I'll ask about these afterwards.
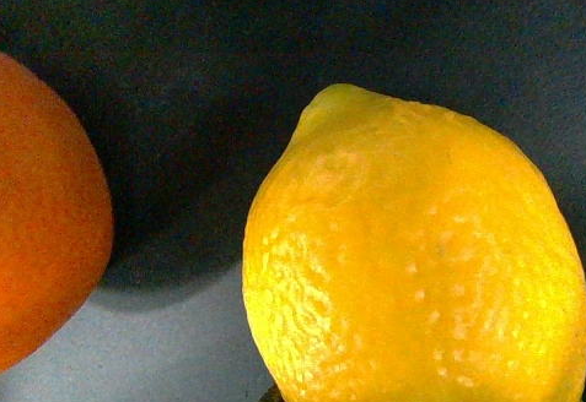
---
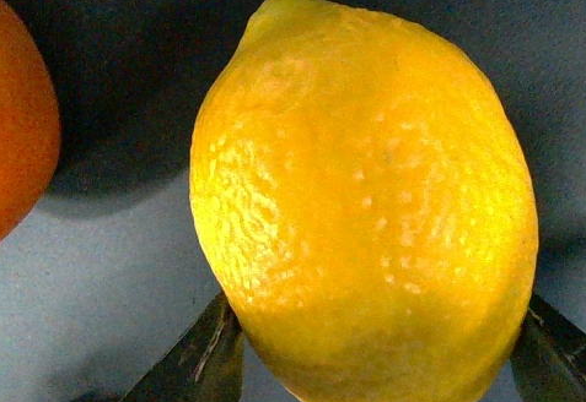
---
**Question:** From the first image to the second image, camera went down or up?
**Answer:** Down.

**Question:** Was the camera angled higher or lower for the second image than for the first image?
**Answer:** Lower.

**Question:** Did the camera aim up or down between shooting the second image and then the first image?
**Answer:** Up.

